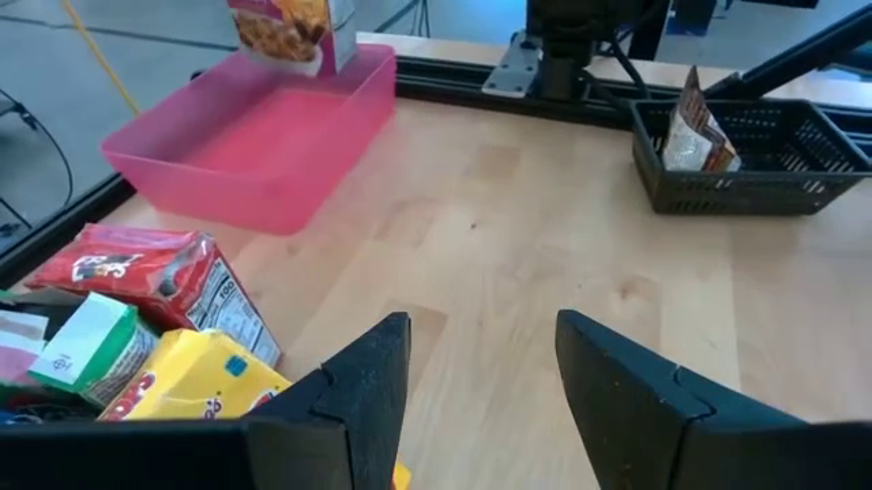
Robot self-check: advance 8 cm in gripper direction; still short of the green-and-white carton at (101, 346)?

no

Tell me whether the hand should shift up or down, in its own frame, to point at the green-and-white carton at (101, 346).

down

